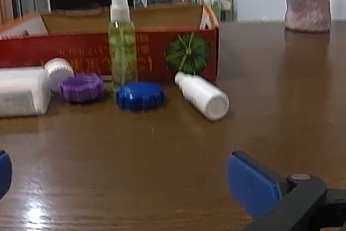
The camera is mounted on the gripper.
the purple lid at x=81, y=88 range from camera	423 millimeters
the green spray bottle at x=121, y=39 distance from viewpoint	432 millimeters
closer one (the red cardboard box at x=71, y=49, the small white bottle at x=201, y=94)	the small white bottle
true distance the purple lid at x=81, y=88 to the blue lid at x=140, y=95	72 millimeters
the purple lid at x=81, y=88 grip opening	56 millimeters
the blue lid at x=140, y=95 camera range	397 millimeters
the blue lid at x=140, y=95 length estimate	56 millimeters
